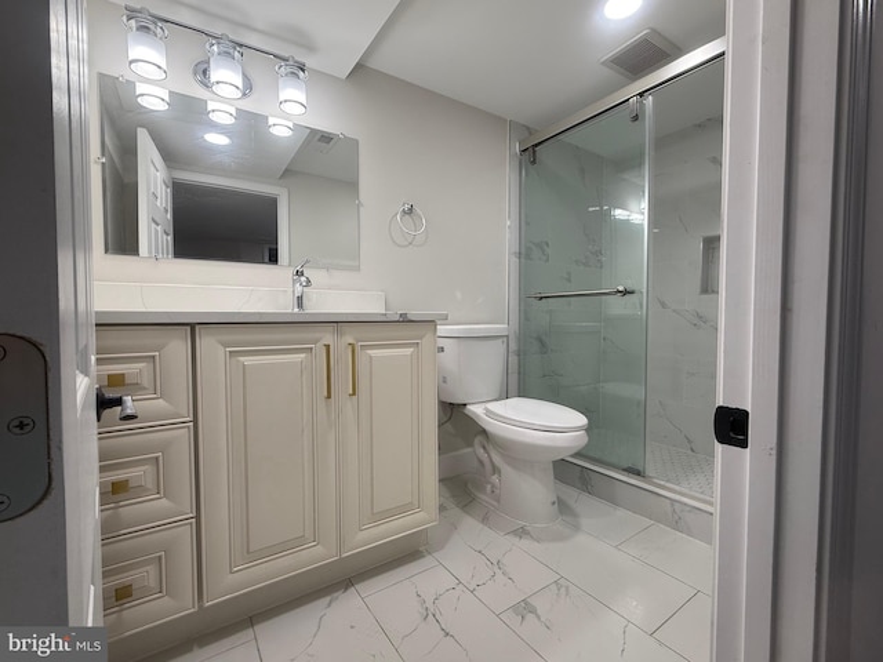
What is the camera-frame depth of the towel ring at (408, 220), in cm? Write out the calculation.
Edges: (398, 209), (423, 234)
True span across the view ≈ 17.2 cm
Span in pixels = √((423 - 398)² + (234 - 209)²) = 35 px
Focal length ≈ 390 px
Depth = focal length × true span / span in pixels = 390 × 17.2 / 35 = 191.7 cm
